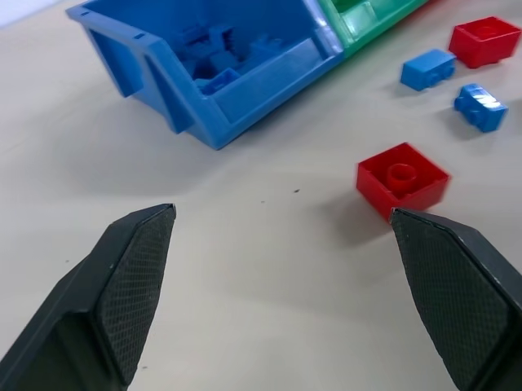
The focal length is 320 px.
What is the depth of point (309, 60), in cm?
22.7
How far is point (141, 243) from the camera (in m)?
0.076
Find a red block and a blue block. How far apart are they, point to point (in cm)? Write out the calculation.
Red block: at (395, 178), depth ≈ 16.7 cm
Blue block: at (434, 67), depth ≈ 23.2 cm
Gap across the image ≈ 10.2 cm
Depth gap = 23.2 - 16.7 = 6.5 cm
Distance = sqrt(gap across the image^2 + depth gap^2) = sqrt(10.2^2 + 6.5^2) = 12.1 cm
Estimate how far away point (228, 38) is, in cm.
29.7
